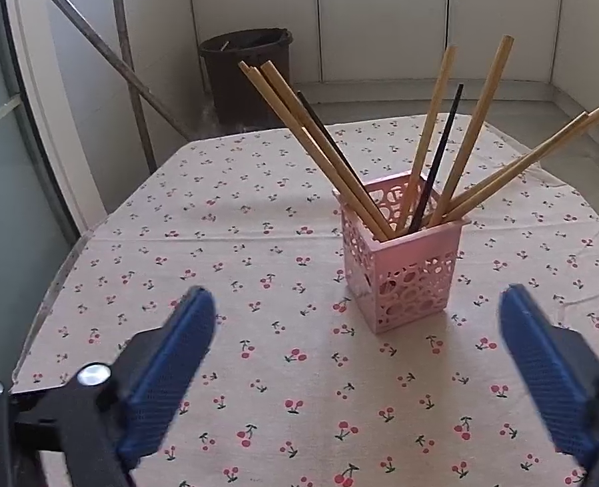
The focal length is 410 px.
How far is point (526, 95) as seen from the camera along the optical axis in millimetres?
1221

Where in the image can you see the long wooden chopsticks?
[474,128]

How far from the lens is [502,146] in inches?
20.12

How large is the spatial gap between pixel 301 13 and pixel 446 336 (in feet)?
3.626

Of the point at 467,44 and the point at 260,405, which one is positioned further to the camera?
the point at 467,44

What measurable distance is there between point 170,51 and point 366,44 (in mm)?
599

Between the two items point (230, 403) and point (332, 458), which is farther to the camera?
point (230, 403)

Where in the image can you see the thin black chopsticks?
(436, 166)

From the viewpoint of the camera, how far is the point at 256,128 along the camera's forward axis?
104.5 centimetres

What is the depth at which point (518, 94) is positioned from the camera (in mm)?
1221

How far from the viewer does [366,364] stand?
1.012 ft

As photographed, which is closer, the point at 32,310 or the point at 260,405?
the point at 260,405

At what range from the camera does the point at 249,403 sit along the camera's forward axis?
0.965 ft

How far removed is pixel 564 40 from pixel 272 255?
1247mm

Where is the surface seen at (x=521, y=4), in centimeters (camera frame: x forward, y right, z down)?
(99.7, 68.8, -74.5)

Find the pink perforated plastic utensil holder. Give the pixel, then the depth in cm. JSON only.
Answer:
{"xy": [401, 259], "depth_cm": 27.8}

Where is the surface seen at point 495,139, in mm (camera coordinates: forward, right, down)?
(527, 279, -145)

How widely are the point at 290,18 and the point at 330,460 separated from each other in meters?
1.195

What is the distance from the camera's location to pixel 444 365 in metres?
0.296

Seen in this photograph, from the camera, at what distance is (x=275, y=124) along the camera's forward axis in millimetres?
1097
